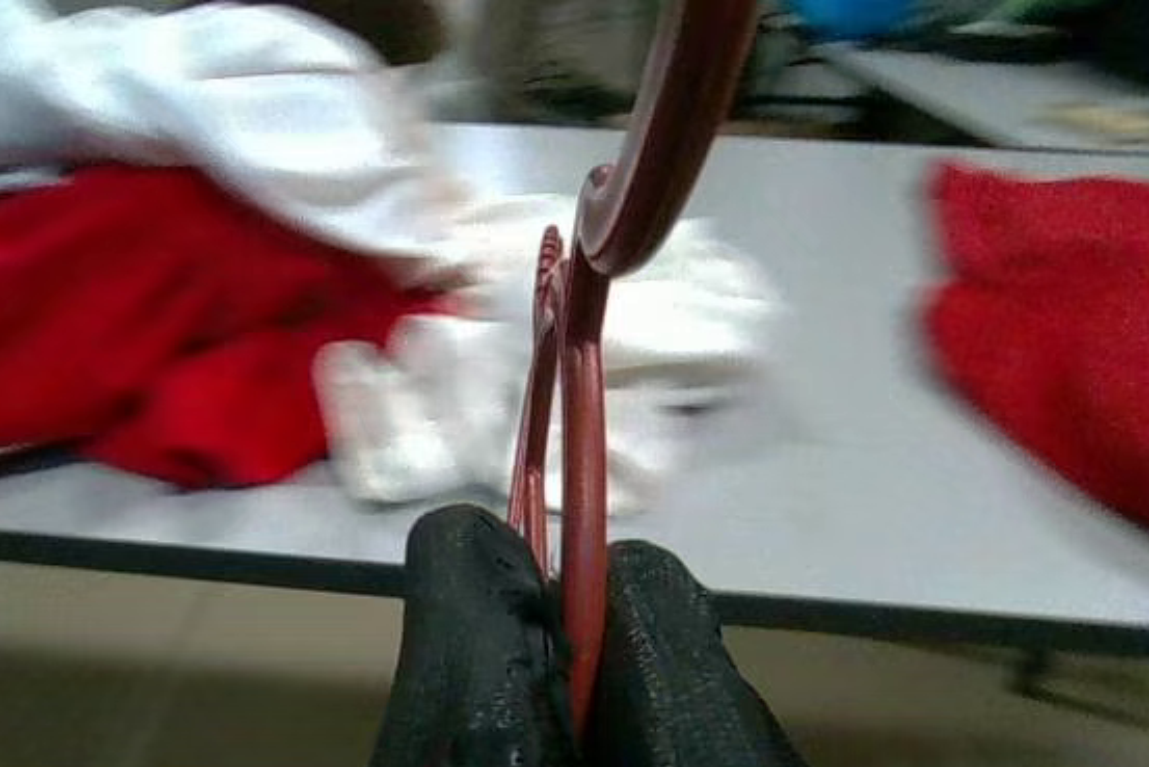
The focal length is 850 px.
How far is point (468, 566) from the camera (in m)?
0.075
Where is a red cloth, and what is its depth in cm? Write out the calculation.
Pixel: (123, 312)
Opposite edges: (118, 464), (167, 168)
Span in the image = sqrt((167 - 118)^2 + (464 - 168)^2) = 300 px
Actual span ≈ 11.9 cm
Depth = focal length * actual span / span in the image = 850 * 11.9 / 300 = 33.7 cm
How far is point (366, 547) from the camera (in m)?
0.303
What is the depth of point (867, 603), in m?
0.294
